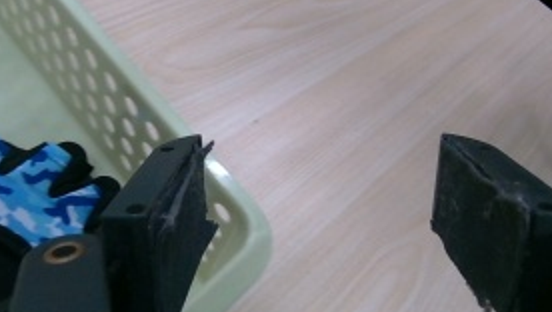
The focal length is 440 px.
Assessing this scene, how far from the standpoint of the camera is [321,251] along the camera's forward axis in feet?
0.824

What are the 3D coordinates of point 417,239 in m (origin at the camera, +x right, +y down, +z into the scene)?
(0.089, 0.052, 0.274)

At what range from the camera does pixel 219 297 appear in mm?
140

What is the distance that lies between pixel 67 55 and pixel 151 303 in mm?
174

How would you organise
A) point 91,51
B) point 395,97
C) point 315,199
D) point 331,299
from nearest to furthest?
point 91,51
point 331,299
point 315,199
point 395,97

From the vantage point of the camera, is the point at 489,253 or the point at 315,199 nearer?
the point at 489,253

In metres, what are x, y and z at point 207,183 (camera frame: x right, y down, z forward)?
(-0.026, 0.010, 0.167)

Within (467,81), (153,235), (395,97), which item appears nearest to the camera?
(153,235)

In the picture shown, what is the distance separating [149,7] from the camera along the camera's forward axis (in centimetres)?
30.9

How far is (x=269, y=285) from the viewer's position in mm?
233

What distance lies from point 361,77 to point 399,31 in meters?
0.080

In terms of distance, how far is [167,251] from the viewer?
7.5 cm

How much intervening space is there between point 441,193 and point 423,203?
20.3 cm

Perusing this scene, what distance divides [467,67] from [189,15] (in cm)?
24.5

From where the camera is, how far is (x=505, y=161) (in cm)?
8.4

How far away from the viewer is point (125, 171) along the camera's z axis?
228 mm

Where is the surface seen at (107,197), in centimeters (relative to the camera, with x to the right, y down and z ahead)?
(-8.0, 1.9, 21.0)

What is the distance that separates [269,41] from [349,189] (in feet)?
0.424

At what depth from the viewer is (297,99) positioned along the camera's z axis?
0.305 meters

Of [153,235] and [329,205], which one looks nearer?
[153,235]

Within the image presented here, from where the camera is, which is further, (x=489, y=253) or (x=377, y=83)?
(x=377, y=83)

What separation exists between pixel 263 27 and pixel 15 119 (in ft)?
0.592

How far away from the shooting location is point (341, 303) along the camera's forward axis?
239 mm
